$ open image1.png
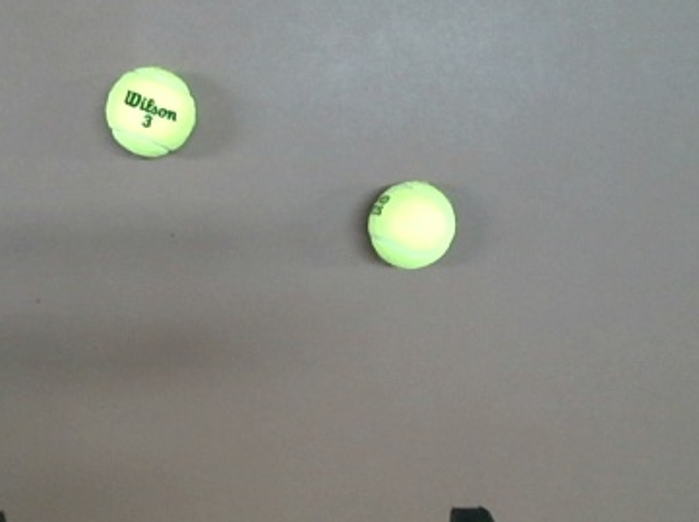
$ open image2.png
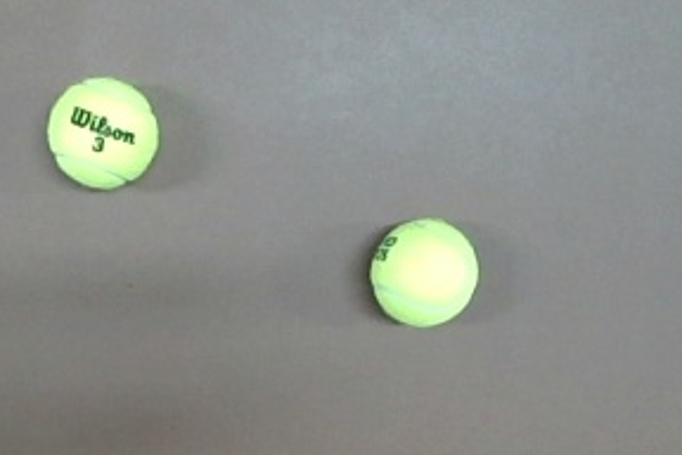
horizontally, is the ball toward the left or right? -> left
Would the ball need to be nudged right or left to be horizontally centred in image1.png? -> right
